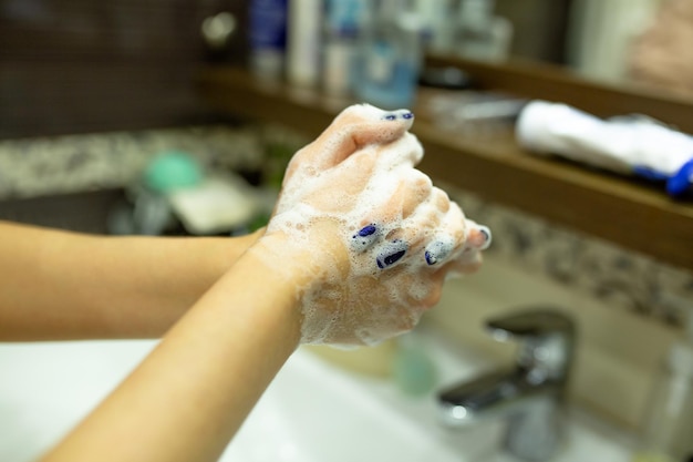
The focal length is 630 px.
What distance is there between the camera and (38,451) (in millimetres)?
732

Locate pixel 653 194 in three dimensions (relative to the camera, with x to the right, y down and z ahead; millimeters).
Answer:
(253, -30, 515)

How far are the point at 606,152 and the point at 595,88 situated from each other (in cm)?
17

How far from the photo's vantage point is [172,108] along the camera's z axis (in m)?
1.03

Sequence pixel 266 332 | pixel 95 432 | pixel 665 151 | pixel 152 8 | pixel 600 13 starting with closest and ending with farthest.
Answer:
pixel 95 432, pixel 266 332, pixel 665 151, pixel 600 13, pixel 152 8

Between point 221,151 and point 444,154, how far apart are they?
1.83 ft

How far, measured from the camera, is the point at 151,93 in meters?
1.00

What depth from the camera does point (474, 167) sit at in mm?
621

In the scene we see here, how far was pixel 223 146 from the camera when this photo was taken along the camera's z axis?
1101 millimetres

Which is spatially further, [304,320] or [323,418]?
[323,418]

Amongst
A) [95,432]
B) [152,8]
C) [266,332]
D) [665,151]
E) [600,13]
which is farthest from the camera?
[152,8]

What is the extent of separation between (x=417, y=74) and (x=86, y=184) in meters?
0.54

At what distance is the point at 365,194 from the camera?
0.44 m

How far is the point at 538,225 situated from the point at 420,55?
28cm

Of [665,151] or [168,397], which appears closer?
[168,397]

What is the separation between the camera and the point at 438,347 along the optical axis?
903mm

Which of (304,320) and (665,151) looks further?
(665,151)

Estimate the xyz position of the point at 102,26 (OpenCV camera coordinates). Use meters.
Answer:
(-0.36, -0.30, 0.92)

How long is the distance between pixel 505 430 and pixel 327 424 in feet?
0.72

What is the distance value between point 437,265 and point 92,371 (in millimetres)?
604

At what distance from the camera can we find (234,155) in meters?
1.12

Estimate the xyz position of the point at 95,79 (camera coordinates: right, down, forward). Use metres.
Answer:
(-0.38, -0.23, 0.94)

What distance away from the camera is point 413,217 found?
0.43 metres
